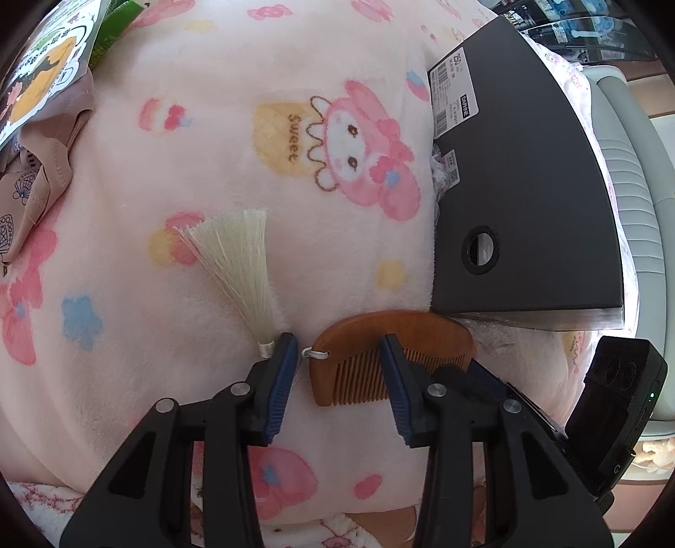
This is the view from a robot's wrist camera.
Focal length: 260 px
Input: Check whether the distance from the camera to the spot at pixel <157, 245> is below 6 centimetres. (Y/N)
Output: N.
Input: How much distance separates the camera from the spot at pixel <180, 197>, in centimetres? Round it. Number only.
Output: 10
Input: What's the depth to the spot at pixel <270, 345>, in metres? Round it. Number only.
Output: 0.12
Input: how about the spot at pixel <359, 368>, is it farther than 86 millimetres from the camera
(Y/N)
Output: Y.
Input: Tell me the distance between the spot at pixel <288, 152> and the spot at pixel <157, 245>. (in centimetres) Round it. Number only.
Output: 8
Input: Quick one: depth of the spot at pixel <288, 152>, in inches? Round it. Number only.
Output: 5
